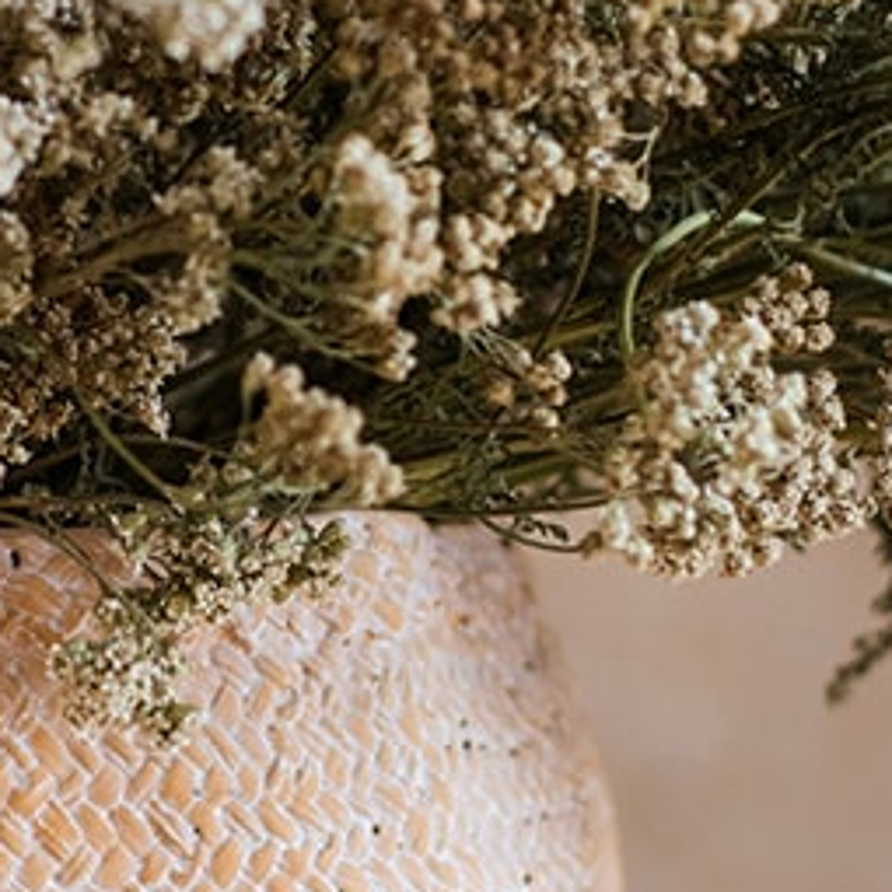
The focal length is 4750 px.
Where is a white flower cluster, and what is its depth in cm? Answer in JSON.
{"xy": [732, 435], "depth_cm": 51.2}
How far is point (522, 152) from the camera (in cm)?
51.3
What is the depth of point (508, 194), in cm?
51.2
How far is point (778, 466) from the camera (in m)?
0.52
